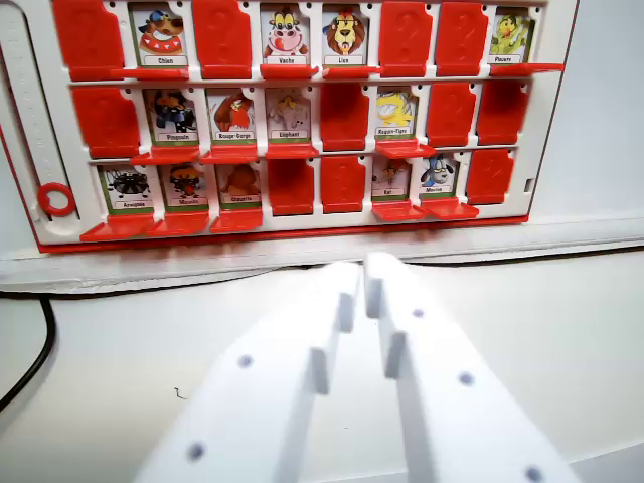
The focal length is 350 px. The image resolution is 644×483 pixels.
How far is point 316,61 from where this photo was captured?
0.630 feet

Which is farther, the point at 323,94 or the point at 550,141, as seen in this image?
the point at 550,141

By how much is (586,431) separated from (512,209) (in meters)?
0.143

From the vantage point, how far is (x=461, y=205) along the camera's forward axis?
0.224 meters

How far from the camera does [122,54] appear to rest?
0.580ft

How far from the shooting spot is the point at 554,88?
21.0 centimetres

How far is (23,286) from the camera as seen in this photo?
0.694ft

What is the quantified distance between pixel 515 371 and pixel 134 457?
0.748 feet

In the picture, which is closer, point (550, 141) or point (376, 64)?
point (376, 64)

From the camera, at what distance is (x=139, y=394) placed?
201 millimetres

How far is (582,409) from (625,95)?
205 millimetres

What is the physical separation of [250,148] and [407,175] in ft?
0.329

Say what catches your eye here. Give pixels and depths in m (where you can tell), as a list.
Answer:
- white ruled strip (29, 91): 0.178 m
- red ring (57, 197)
- black cable (49, 337)

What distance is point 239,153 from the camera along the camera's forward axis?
189 mm

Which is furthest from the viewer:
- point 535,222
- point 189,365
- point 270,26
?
point 535,222

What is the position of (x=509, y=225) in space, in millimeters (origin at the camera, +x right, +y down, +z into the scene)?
(133, -2, 249)

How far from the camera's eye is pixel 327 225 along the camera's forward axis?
22.6 cm

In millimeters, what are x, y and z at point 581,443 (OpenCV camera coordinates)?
(155, 129, 207)
